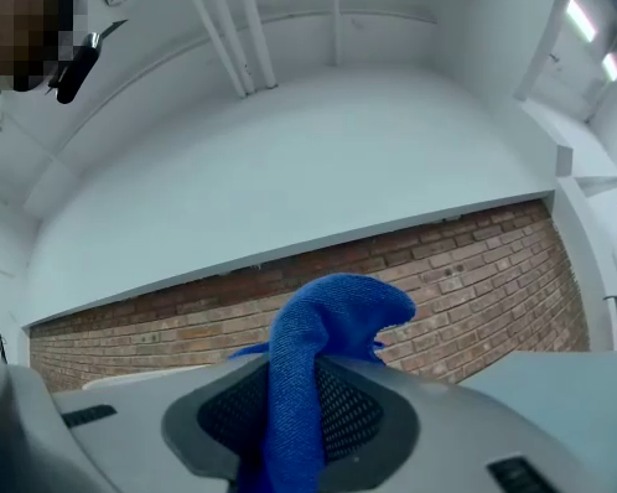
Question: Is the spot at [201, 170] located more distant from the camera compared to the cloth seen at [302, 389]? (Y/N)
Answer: Y.

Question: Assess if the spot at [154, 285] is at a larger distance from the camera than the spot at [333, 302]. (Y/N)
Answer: Y.

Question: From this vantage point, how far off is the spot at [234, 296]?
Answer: 75.2 centimeters.

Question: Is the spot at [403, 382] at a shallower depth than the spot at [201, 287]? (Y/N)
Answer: Y.

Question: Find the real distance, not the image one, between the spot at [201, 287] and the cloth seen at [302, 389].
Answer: 86.5 centimeters.

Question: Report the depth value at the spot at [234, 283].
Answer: 77.7 centimeters.

